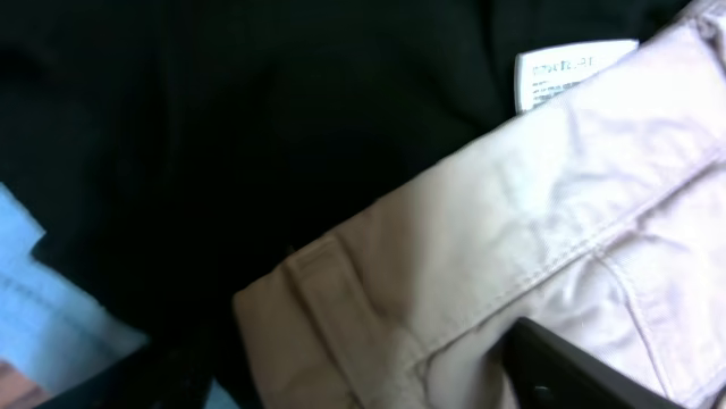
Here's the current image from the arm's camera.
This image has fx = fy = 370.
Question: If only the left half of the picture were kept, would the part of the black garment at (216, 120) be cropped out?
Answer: No.

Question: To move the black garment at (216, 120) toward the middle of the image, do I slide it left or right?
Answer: Right.

